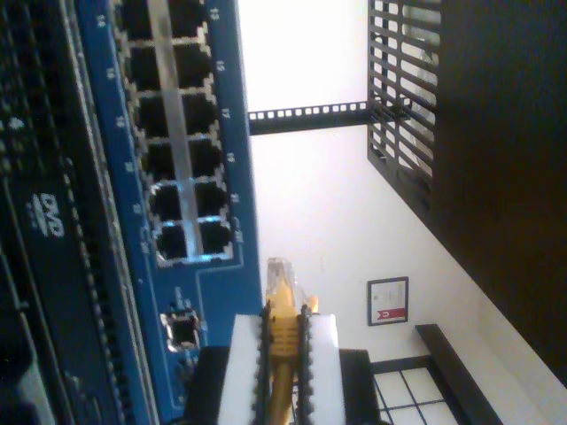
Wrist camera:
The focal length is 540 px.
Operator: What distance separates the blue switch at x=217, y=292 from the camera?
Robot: 18.5 cm.
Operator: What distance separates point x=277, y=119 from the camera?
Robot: 92.1 cm.
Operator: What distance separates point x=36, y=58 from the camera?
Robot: 13.8 cm.
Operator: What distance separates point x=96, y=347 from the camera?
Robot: 17.4 cm.
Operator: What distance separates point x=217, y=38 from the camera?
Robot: 15.2 cm.
